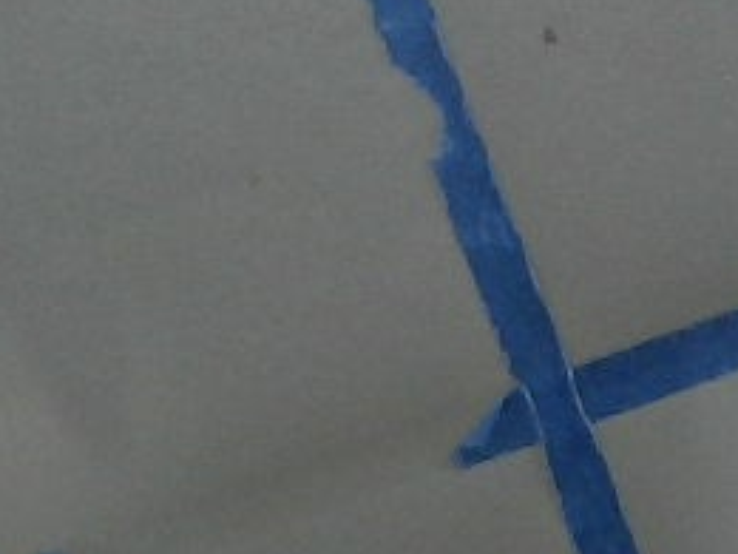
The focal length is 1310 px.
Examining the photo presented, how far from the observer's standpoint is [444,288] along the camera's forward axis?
0.224 metres

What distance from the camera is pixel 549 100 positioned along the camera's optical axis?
0.217 metres

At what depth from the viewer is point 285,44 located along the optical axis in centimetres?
22.1

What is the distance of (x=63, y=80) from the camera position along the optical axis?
228mm

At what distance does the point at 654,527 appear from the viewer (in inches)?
8.89

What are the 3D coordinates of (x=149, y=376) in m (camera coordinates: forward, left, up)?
(0.234, 0.038, -0.017)

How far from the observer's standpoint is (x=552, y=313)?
0.222 meters

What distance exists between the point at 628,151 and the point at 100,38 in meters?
0.092

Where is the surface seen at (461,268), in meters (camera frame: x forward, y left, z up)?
(0.223, -0.016, 0.001)

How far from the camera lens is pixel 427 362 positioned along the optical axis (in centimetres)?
22.7

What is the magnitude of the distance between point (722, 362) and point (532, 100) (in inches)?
2.13

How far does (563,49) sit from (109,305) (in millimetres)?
90

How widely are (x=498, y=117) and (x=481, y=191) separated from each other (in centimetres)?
1.3

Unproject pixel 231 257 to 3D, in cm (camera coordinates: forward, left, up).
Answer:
(22.8, 2.4, 0.4)

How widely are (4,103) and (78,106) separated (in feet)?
0.043

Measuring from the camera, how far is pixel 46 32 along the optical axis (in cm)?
22.7

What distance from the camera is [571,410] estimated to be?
0.737 feet

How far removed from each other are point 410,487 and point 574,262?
4.8 centimetres
